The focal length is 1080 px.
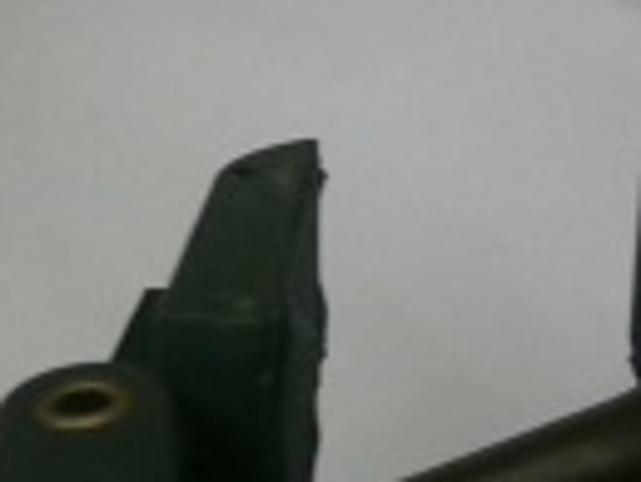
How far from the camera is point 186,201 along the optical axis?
0.719ft

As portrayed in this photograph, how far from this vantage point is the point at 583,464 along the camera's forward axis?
157mm

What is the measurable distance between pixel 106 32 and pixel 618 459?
158 mm

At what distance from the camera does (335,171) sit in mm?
218

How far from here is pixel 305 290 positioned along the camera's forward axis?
0.276ft

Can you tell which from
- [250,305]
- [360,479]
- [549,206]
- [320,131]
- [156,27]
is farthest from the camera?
[156,27]

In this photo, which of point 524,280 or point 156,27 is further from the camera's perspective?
point 156,27

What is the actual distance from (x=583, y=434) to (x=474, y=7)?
0.12 meters

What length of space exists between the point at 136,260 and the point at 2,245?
29 millimetres

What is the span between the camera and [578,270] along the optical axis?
195 millimetres

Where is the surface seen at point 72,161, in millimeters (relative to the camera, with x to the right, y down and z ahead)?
(-52, -17, 231)

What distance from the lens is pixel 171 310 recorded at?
76 mm

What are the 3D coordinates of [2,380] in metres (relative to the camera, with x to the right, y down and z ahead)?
(-0.056, 0.024, 0.200)

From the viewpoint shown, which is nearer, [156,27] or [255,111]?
[255,111]

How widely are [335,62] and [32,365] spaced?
0.09m

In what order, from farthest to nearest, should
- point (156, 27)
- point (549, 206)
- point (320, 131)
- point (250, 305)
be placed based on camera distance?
1. point (156, 27)
2. point (320, 131)
3. point (549, 206)
4. point (250, 305)

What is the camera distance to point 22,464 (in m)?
0.07

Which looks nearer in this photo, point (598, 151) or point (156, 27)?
point (598, 151)

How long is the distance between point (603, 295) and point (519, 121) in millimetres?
45

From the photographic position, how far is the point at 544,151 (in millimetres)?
213

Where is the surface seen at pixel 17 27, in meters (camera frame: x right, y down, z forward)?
(-0.072, -0.052, 0.261)

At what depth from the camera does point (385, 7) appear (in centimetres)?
24.7
